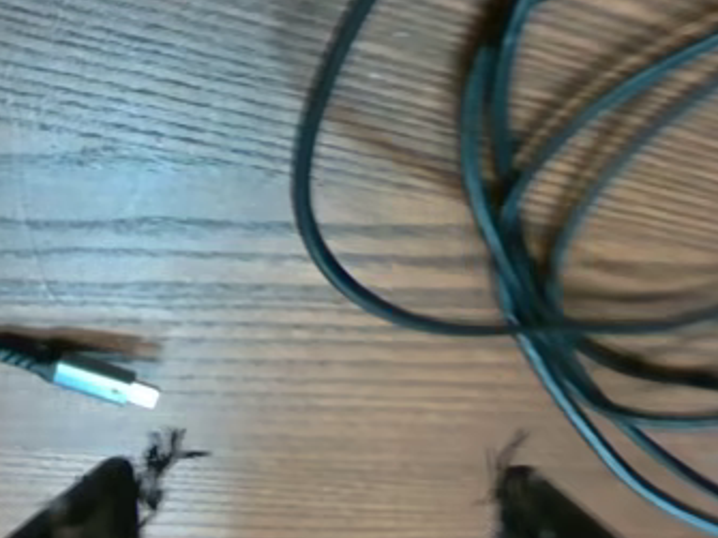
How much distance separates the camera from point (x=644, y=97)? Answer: 16 cm
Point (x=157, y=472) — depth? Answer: 24 cm
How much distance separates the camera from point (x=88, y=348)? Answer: 19 cm
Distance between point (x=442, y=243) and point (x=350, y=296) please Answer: 3 cm
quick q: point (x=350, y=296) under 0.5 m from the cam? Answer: yes
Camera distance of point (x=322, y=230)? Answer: 17 cm
